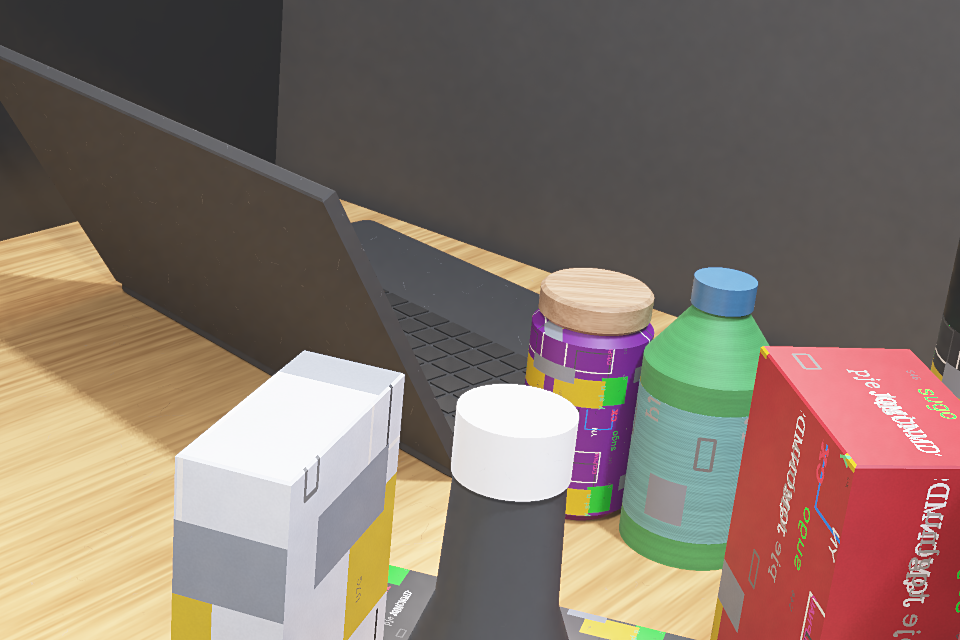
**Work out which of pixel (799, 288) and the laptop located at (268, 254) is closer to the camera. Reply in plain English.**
Closer: the laptop located at (268, 254)

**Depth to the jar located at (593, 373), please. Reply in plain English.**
Roughly 0.78 m.

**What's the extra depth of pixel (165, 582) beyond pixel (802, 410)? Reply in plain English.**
0.18 m, approximately.

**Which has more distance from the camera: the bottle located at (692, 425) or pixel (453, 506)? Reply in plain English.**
The bottle located at (692, 425).

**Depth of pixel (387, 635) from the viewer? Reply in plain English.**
Around 0.69 m.

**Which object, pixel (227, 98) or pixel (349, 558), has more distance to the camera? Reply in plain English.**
Pixel (227, 98), by depth.

